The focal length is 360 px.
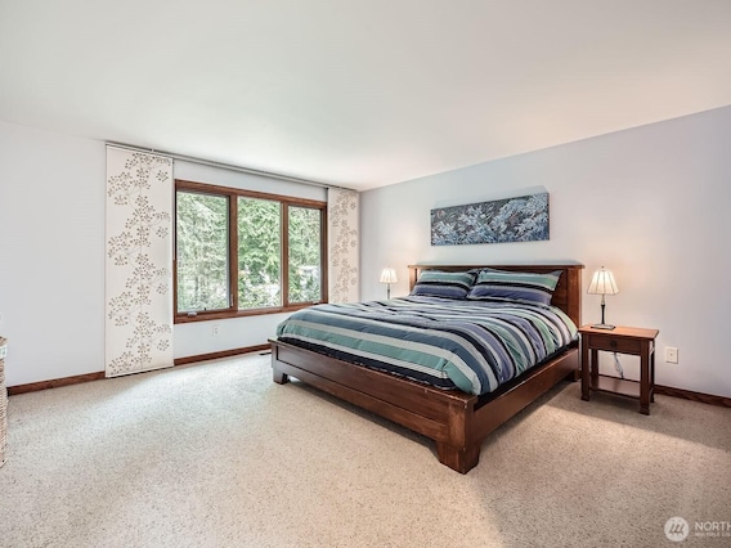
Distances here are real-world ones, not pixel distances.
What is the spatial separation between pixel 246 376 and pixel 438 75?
3021 millimetres

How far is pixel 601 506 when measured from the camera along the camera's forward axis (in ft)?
5.16

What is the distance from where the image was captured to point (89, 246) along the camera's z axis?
3.39m

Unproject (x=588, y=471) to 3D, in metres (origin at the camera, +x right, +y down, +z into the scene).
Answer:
(1.16, 1.03, 1.84)

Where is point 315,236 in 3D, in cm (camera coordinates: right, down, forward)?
(-72, -55, 525)

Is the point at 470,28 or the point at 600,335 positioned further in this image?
the point at 600,335

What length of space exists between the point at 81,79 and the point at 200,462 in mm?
2454

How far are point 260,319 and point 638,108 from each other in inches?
170

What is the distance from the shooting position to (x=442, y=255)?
14.8 feet

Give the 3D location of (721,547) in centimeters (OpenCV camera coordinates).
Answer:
(135, 104, 134)

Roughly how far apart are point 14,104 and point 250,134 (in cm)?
163

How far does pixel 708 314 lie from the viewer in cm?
271

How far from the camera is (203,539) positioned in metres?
1.43

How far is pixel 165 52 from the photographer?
6.57 feet

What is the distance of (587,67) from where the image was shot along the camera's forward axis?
2123 millimetres

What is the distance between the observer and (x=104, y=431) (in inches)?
93.3

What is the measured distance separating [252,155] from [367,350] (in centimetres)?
253

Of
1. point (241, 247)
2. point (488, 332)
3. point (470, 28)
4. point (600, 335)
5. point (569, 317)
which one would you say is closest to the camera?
point (470, 28)

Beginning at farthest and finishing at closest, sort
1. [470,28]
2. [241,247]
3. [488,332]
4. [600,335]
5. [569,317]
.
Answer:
1. [241,247]
2. [569,317]
3. [600,335]
4. [488,332]
5. [470,28]

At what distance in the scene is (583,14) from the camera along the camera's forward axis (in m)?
1.68

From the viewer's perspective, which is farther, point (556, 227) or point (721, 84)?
point (556, 227)

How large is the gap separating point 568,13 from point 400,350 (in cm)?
193

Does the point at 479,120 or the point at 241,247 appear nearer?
the point at 479,120
